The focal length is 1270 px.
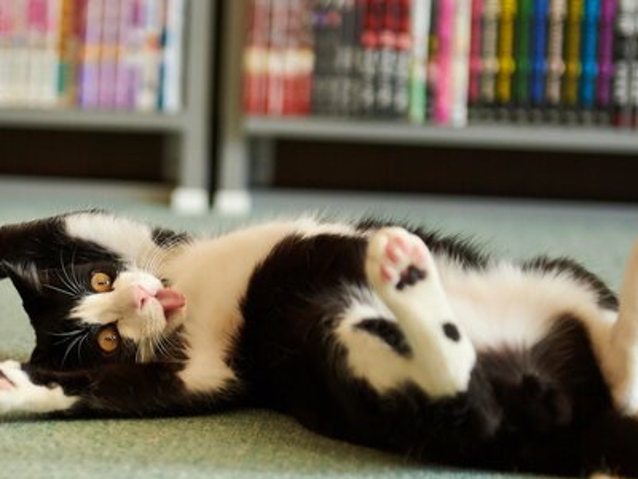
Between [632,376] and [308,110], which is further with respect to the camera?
[308,110]

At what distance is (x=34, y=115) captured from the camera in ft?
8.93

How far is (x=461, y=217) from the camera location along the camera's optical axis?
107 inches

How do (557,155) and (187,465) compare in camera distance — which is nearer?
(187,465)

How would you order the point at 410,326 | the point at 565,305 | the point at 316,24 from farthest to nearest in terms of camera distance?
the point at 316,24 > the point at 565,305 > the point at 410,326

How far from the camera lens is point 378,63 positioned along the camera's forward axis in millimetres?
2689

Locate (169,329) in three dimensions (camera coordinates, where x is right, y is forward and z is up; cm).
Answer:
(-14, 117, -8)

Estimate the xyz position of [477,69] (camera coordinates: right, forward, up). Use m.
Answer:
(0.33, 2.70, 0.36)

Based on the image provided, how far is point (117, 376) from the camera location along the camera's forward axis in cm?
111

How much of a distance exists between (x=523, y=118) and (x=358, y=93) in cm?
36

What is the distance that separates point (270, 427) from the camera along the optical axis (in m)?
1.12

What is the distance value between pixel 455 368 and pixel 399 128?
179 centimetres

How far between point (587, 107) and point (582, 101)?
0.02 metres

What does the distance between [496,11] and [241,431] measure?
1.79 meters

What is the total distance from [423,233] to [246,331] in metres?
0.20

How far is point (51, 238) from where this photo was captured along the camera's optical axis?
4.16 feet

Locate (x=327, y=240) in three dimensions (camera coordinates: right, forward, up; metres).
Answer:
(0.01, 1.18, 0.00)

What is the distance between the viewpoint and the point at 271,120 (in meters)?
2.69

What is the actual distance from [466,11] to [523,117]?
25 cm

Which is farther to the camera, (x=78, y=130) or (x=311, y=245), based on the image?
(x=78, y=130)

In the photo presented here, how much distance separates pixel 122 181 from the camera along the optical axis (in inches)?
123

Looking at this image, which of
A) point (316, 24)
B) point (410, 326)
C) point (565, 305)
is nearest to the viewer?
point (410, 326)

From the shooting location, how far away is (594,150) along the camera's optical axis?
9.66ft
